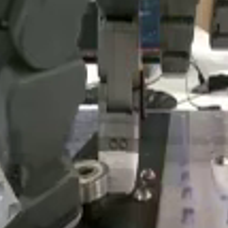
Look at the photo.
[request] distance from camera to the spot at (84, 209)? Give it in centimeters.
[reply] About 13.9 centimeters.
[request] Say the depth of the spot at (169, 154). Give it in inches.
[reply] About 9.5 inches.
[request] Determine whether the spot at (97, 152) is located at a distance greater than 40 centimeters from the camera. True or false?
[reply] False.
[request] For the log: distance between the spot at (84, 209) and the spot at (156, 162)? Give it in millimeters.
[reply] About 76 millimeters.
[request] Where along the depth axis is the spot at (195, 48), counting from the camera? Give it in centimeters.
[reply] About 104.0 centimeters.
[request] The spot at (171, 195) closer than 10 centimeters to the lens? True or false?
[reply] False.
